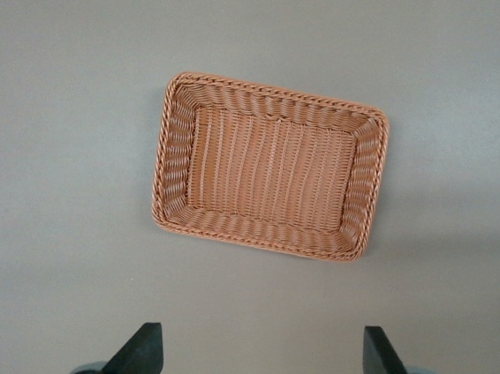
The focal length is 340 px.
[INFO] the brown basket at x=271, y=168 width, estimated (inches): 9.6
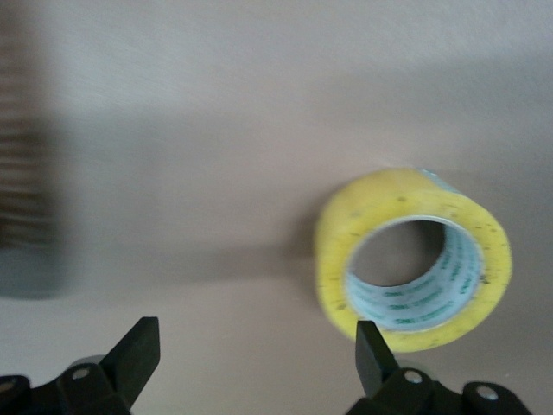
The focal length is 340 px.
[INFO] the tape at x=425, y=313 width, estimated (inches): 4.4
